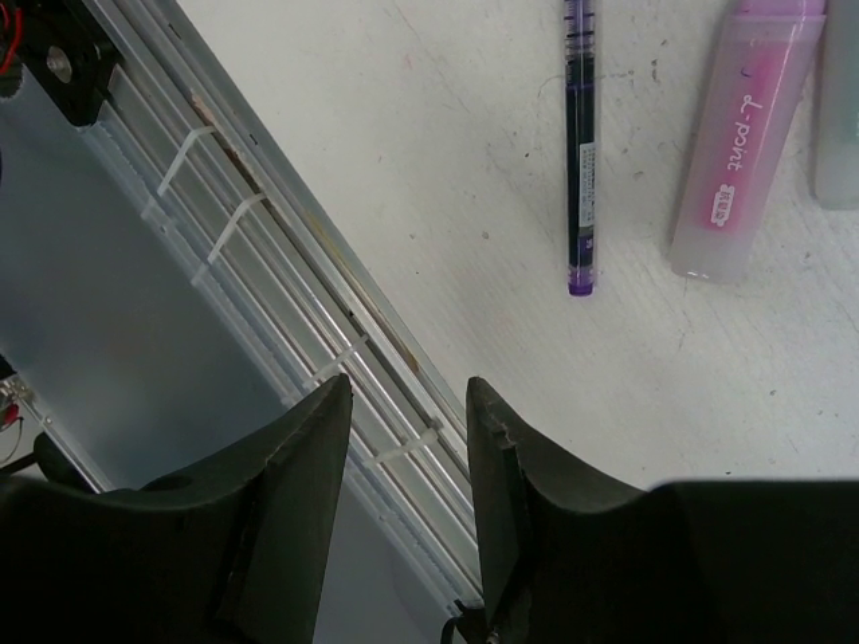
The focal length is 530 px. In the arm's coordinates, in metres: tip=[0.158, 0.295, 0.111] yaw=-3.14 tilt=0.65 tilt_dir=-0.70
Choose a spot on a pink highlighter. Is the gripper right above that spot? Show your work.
Pink highlighter: pixel (771, 36)
Where the gripper would land: (530, 276)
Error right in the picture ≈ 0.065 m
Error up in the picture ≈ 0.089 m
Picture right, in the arm's axes = (cos(yaw), sin(yaw)) = (cos(-3.14), sin(-3.14)) = (-1.000, -0.002)
Picture up, in the arm's axes = (-sin(yaw), cos(yaw)) = (0.002, -1.000)
Move = error right * picture right + error up * picture up = 0.065 * (-1.000, -0.002) + 0.089 * (0.002, -1.000) = (-0.065, -0.089) m
Target = tip + move = (0.158, 0.295) + (-0.065, -0.089) = (0.093, 0.206) m
Distance to move = sqrt((-0.065)^2 + (-0.089)^2) = 0.110 m
Lined up (within 0.02 m)? 0.110 >= 0.02, so no
